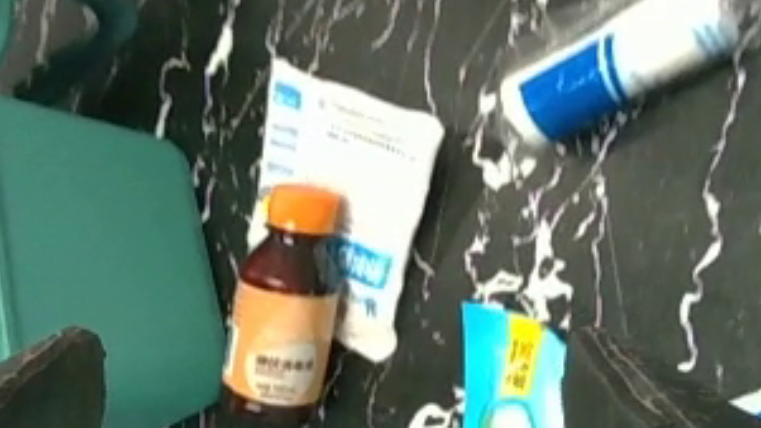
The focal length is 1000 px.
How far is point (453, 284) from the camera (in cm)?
41.0
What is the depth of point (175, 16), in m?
0.548
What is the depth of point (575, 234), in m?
0.377
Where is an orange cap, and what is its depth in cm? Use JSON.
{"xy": [297, 208], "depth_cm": 41.1}
